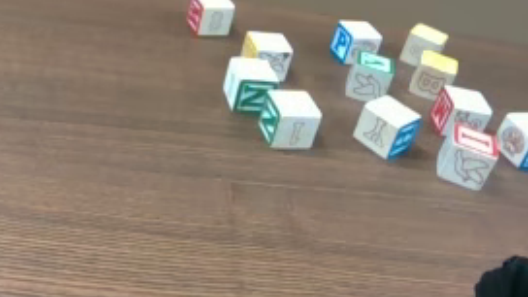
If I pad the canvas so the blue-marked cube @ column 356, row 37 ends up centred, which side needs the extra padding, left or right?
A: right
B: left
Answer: A
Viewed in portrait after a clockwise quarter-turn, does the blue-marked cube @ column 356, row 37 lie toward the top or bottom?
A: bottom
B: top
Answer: A
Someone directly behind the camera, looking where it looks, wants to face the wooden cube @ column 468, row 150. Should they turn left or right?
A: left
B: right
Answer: B
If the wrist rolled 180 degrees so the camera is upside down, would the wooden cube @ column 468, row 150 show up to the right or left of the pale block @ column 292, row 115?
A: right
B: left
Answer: B
